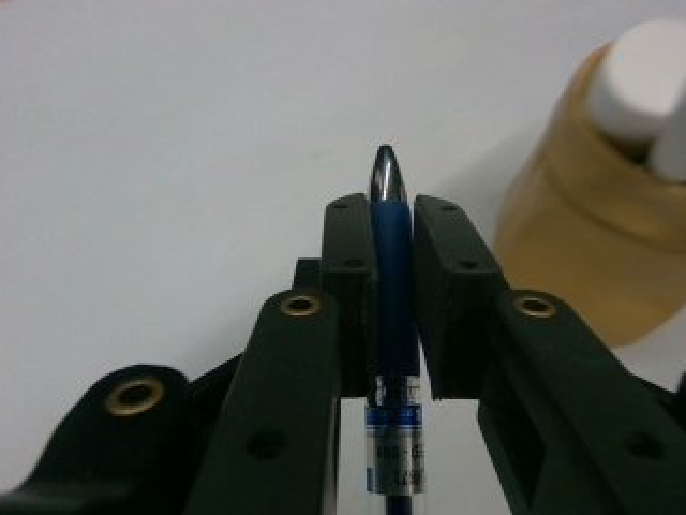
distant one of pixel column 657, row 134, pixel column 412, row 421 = pixel column 657, row 134
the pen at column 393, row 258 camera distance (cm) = 9.9
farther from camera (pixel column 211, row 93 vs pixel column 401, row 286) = pixel column 211, row 93
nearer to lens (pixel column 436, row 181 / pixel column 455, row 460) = pixel column 455, row 460
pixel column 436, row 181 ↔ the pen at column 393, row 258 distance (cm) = 13.1
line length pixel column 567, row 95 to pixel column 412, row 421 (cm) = 11.3
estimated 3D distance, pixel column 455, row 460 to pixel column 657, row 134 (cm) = 11.2
